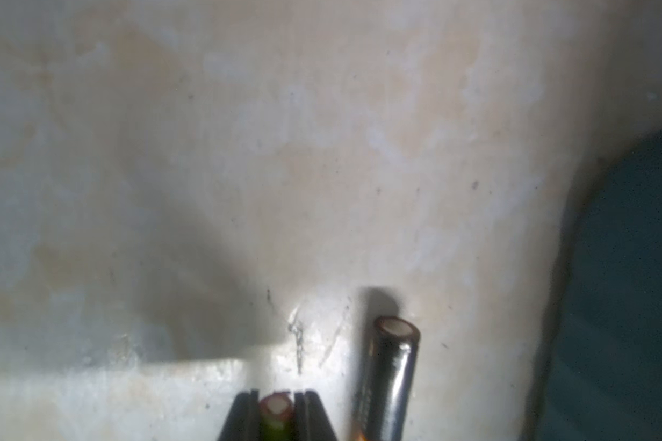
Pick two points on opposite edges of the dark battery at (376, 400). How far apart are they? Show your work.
Actual span ≈ 1.4 cm
Edge pixels: (359, 397), (406, 406)
Span in pixels = √((406 − 359)² + (406 − 397)²) = 48 px
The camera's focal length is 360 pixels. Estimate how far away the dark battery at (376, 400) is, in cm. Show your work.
Depth = focal length × actual span ÷ span in pixels = 360 × 1.4 ÷ 48 = 10.5 cm
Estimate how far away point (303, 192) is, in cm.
10.3
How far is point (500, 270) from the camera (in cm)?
11.8
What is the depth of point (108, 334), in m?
0.103
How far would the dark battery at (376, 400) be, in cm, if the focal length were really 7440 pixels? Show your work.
Depth = focal length × actual span ÷ span in pixels = 7440 × 1.4 ÷ 48 = 217.0 cm
